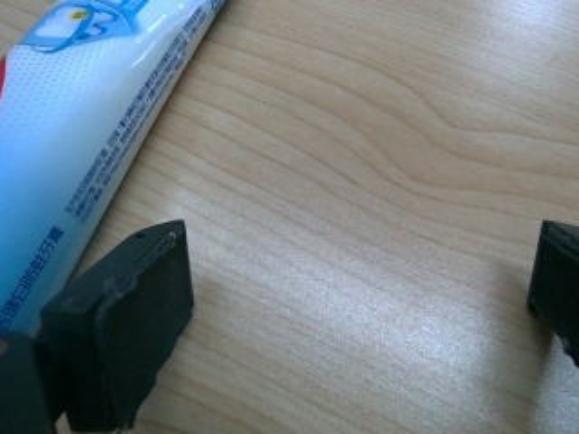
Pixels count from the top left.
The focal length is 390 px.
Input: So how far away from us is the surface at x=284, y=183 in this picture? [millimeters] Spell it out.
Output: One hundred eighteen millimetres.
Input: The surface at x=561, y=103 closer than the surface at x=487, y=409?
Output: Nope.
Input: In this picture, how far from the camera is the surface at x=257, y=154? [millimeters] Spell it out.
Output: One hundred twenty-four millimetres.
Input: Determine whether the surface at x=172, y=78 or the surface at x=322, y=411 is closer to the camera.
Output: The surface at x=322, y=411.
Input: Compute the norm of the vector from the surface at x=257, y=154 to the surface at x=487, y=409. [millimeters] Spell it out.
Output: Ninety-two millimetres.
